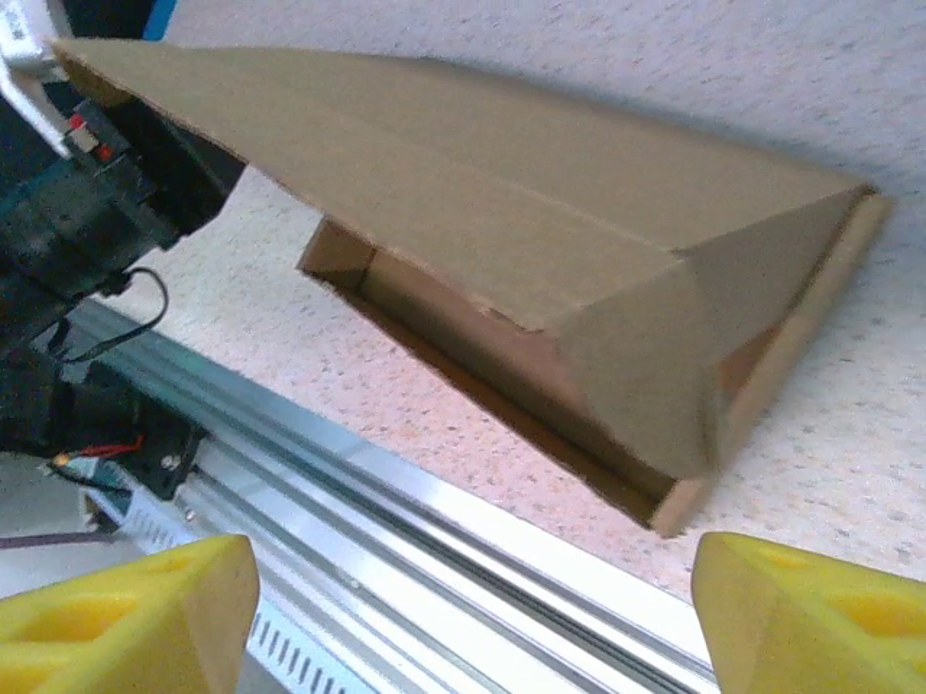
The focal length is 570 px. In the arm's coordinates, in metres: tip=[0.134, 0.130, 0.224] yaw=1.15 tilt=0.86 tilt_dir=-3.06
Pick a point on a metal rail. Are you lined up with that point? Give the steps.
Metal rail: pixel (402, 584)
Spot straight below the gripper: (674, 527)
Offset right in the picture ≈ -0.173 m
Offset up in the picture ≈ -0.036 m
Picture right, in the arm's axes = (cos(yaw), sin(yaw)) = (cos(1.15), sin(1.15)) = (0.408, 0.913)
Picture up, in the arm's axes = (-sin(yaw), cos(yaw)) = (-0.913, 0.408)
Move = offset right × picture right + offset up × picture up = -0.173 × (0.408, 0.913) + (-0.036) × (-0.913, 0.408) = (-0.038, -0.173) m
Goal = tip + move = (0.134, 0.130) + (-0.038, -0.173) = (0.096, -0.043) m
Length of the move = √((-0.038)² + (-0.173)²) = 0.177 m
Lined up (within 0.02 m)? 0.177 ≥ 0.02, so no
